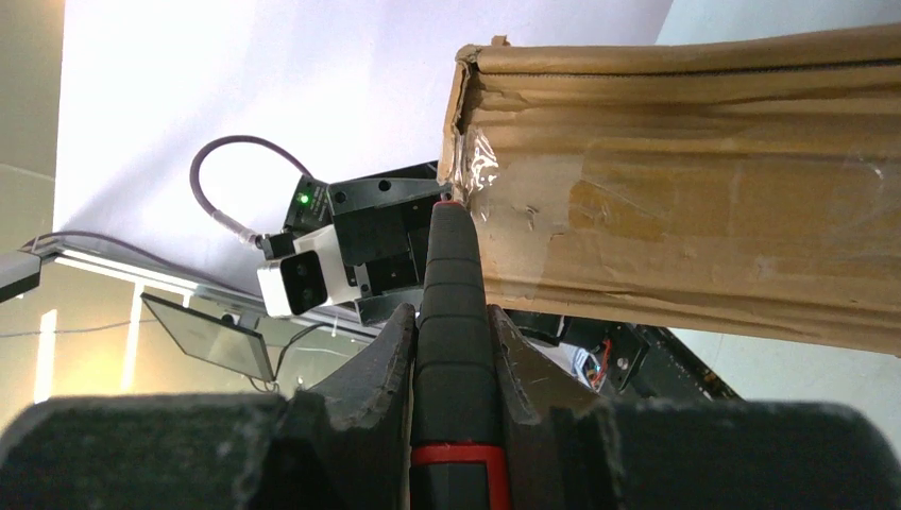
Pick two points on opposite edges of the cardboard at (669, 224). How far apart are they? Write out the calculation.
Actual size ≈ 12.1 cm
Opposite edges: (669, 47), (669, 325)
Apparent size = 325 - 47 = 278 px
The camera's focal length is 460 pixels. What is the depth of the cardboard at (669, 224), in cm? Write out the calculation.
Depth = focal length × actual size / apparent size = 460 × 12.1 / 278 = 20.0 cm
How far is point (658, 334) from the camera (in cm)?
52.1
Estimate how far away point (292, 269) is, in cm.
32.1
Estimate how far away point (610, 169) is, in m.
0.21
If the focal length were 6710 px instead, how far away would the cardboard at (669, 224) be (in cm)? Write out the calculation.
Depth = focal length × actual size / apparent size = 6710 × 12.1 / 278 = 292.1 cm
